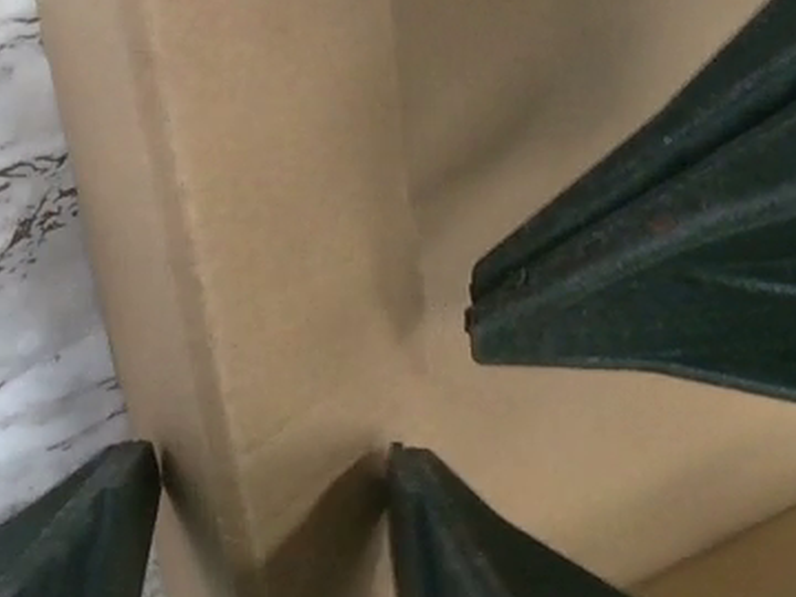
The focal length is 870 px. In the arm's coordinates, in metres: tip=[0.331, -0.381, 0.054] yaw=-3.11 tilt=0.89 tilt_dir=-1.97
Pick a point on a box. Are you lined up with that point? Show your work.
Box: at (348, 36)
Spot straight below the gripper: (268, 465)
Error right in the image ≈ 0.005 m
Error up in the image ≈ 0.068 m
Image right, in the arm's axes = (cos(yaw), sin(yaw)) = (cos(-3.11), sin(-3.11)) = (-1.000, -0.032)
Image up, in the arm's axes = (-sin(yaw), cos(yaw)) = (0.032, -1.000)
Move = error right * image right + error up * image up = 0.005 * (-1.000, -0.032) + 0.068 * (0.032, -1.000) = (-0.003, -0.068) m
New position = tip + move = (0.331, -0.381) + (-0.003, -0.068) = (0.328, -0.449) m
Length of the move = sqrt((-0.003)^2 + (-0.068)^2) = 0.068 m
Lined up (within 0.02 m)? 0.068 >= 0.02, so no
